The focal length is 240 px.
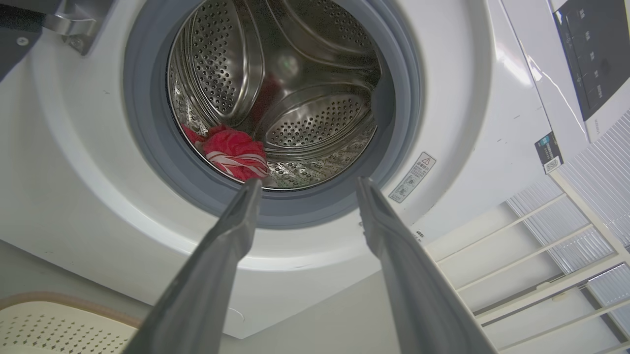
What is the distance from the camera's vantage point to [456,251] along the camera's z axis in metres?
2.06

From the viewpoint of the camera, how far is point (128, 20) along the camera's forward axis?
0.746 feet

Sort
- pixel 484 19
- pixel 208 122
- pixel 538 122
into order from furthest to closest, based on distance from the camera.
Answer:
pixel 208 122 → pixel 538 122 → pixel 484 19

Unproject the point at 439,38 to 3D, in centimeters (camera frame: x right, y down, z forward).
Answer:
(12.9, -13.7, 24.4)

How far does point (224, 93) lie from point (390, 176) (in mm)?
513

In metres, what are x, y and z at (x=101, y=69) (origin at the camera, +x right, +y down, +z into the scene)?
(-0.226, -0.109, 0.250)

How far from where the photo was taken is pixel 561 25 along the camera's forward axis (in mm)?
229

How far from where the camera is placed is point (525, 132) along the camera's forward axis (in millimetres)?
288

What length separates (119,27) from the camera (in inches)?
9.06

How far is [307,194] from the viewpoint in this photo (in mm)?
409

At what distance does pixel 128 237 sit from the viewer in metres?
0.36

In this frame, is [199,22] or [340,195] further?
[199,22]

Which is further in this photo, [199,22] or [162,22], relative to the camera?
[199,22]

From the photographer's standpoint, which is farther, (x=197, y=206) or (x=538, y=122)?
(x=197, y=206)

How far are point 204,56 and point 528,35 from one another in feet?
2.08

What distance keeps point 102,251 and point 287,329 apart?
0.55m

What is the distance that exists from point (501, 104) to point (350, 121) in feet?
1.51

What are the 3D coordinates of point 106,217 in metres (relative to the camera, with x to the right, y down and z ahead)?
(-0.293, 0.066, 0.337)

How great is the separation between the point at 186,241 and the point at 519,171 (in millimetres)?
498

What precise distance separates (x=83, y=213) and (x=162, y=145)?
0.544 ft

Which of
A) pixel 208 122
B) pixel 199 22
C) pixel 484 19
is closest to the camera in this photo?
pixel 484 19

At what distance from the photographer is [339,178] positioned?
397 mm

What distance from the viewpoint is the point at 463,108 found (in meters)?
0.28
